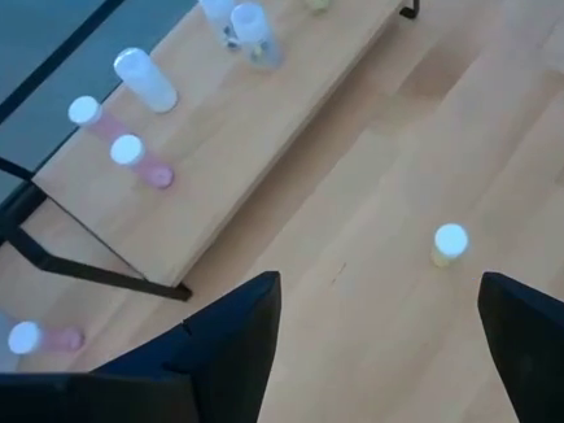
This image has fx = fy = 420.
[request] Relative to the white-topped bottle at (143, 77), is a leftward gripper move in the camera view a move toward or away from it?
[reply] Toward
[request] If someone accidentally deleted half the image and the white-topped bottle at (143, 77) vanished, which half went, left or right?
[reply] Left
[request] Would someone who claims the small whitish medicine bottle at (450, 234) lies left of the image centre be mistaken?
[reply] Yes
